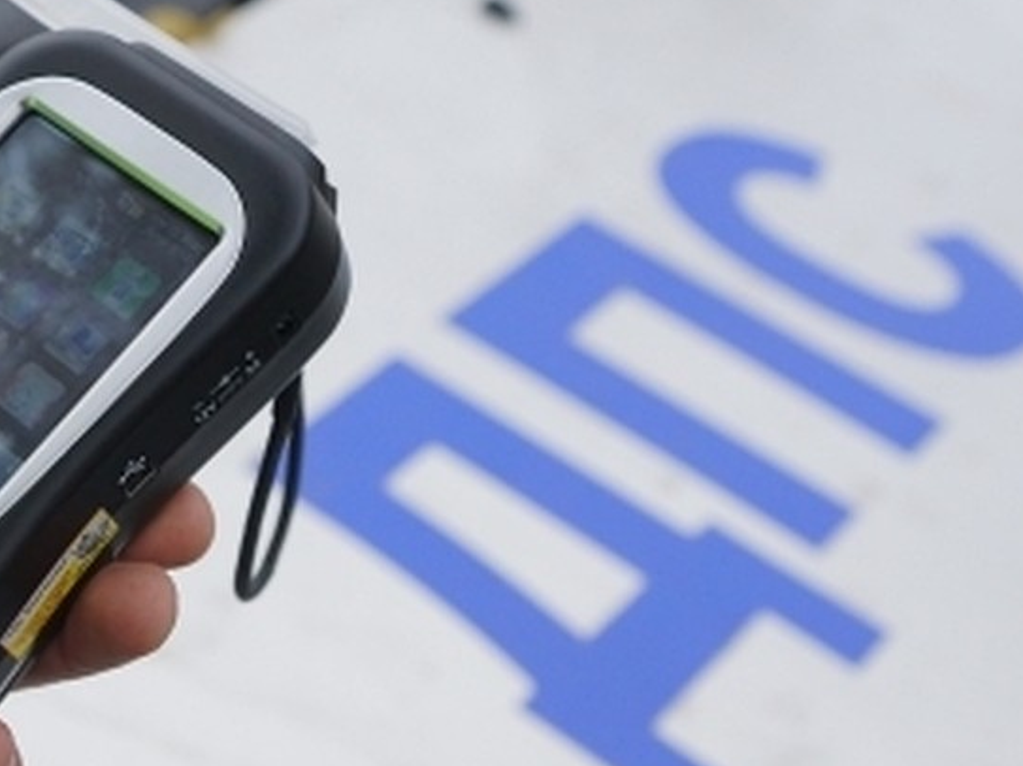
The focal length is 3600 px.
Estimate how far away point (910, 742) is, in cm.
72.3
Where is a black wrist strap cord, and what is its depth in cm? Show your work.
Location: (266, 480)
Edge pixels: (249, 597), (296, 377)
Size in the image = sqrt((296 - 249)^2 + (597 - 377)^2) = 225 px
True size: about 3.7 cm
Distance = focal length * true size / size in the image = 3600 * 3.7 / 225 = 59.2 cm
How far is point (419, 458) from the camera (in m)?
0.77
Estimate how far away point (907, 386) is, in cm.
81.6
